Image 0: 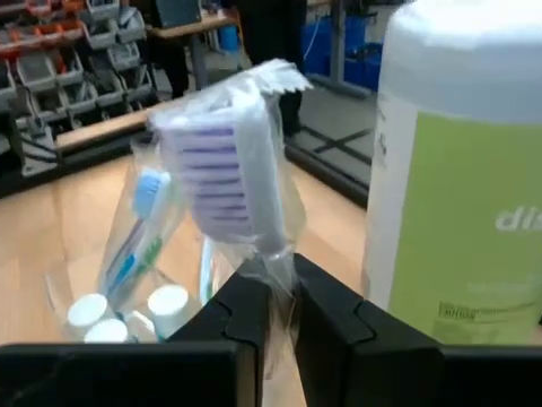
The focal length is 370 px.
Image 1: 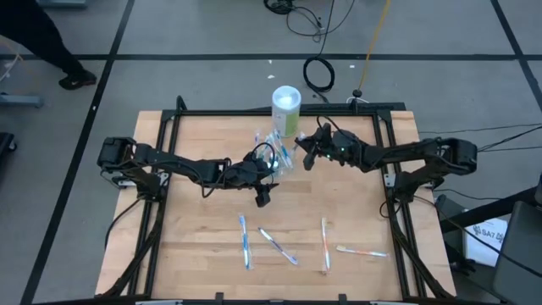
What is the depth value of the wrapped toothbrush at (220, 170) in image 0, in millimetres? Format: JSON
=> {"value_mm": 87}
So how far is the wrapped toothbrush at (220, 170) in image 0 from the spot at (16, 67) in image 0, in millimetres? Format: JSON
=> {"value_mm": 2153}
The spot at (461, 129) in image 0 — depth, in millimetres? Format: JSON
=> {"value_mm": 151}
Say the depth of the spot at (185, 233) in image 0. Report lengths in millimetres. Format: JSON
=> {"value_mm": 391}
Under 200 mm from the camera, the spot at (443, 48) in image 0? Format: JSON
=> {"value": true}
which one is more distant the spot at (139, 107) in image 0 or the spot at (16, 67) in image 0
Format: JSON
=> {"value": "spot at (139, 107) in image 0"}
